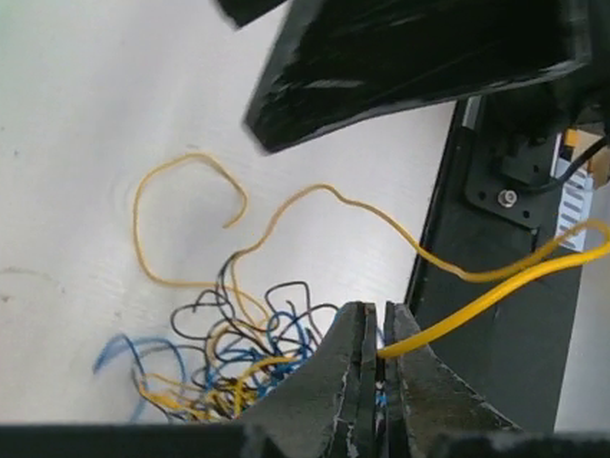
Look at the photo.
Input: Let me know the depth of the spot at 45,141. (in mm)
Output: ~397 millimeters
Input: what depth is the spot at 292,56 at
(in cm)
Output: ~13.9 centimeters
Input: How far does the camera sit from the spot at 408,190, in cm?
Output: ~45.4 centimeters
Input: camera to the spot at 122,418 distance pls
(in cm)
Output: ~37.4 centimeters
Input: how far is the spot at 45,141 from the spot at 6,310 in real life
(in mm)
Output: ~103 millimeters
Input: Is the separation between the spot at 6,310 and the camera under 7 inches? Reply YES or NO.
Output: NO
